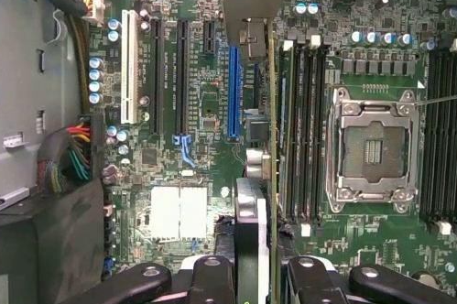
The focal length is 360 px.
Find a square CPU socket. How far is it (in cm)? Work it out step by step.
Position in the image: (375, 146)
Edges: (370, 202), (374, 101)
Size in the image = √((374 − 370)² + (202 − 101)²) = 101 px
Actual size ≈ 8.3 cm
Depth = focal length × actual size / size in the image = 360 × 8.3 / 101 = 29.6 cm
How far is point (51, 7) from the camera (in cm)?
23.8
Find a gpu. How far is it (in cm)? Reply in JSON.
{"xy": [252, 248], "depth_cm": 12.9}
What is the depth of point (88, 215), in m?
0.239
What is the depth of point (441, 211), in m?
0.301
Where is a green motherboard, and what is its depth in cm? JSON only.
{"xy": [204, 97], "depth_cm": 28.9}
